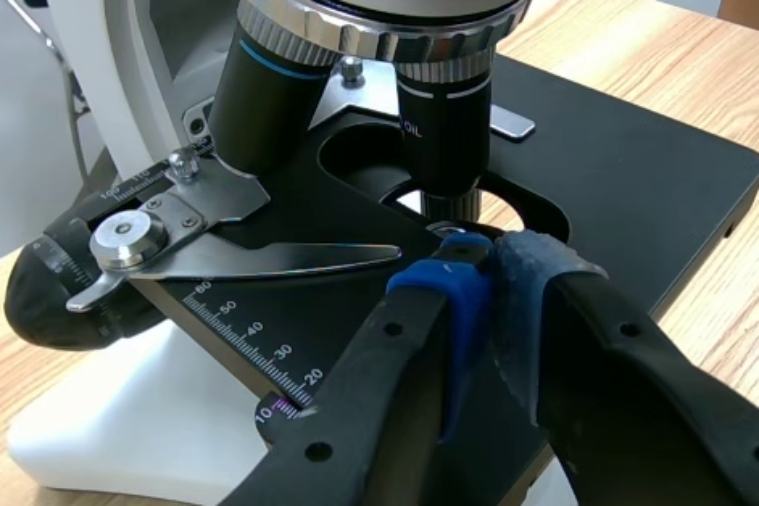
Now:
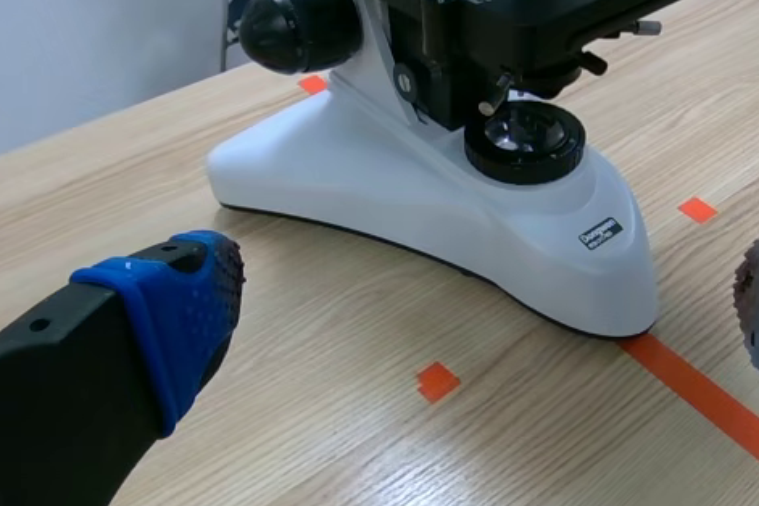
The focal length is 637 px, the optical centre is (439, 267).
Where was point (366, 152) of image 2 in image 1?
[230, 425]
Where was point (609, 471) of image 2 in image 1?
out of view
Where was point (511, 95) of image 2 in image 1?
hidden
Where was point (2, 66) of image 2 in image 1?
out of view
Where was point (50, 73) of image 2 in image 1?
out of view
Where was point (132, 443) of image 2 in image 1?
on the gripper
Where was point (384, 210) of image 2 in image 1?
hidden
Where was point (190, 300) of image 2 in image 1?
on the gripper
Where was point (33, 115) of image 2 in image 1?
out of view
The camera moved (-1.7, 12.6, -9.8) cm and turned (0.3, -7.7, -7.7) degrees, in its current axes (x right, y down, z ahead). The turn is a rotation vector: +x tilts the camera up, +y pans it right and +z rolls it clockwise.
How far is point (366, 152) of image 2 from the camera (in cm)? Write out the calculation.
Match in image 1: (230, 425)
Lens distortion: small
Without the rotation = (230, 425) rotated by (-0.3, 7.7, 7.7) degrees = (302, 400)
Parallax in y = 400 - 152 = 248 px
Pixels from centre = 400 - 267 = 133 px
Depth = (focal length * move down - pixels from centre * move ahead) / parallax = (637 * 12.6 - 133 * (-9.8)) / 248 = (8026.2 - (-1303.4)) / 248 = 9329.6 / 248 = 37.6 cm
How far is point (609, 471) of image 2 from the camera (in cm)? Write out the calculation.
Match in image 1: out of view, so can't triangulate
Depth by eye ≈ 29.2 cm
